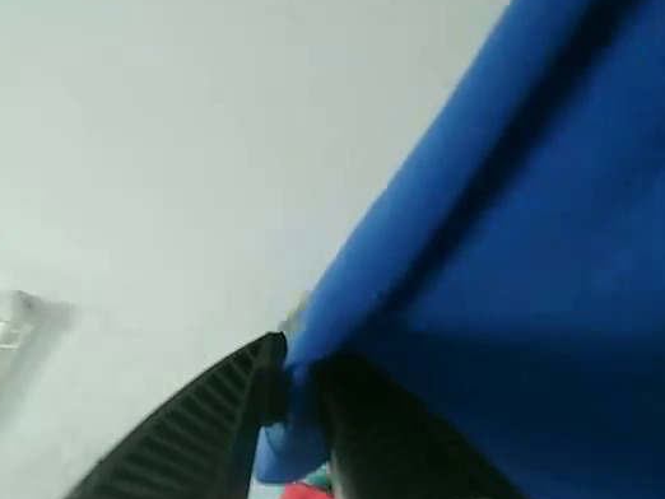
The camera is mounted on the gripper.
Camera-wise, point <260, 331> or point <463, 47>, which is closer? Point <463, 47>
Can you measure point <144, 111> to point <331, 399>? In cm, please. About 46.0 centimetres
Checking: how far is point <133, 345> from my camera right now? In cm, please. About 66.4 centimetres
What's the camera's distance to point <144, 111>? In cm, please. About 51.5 centimetres
Say the depth of point <167, 124>. In cm, please. About 52.7 centimetres
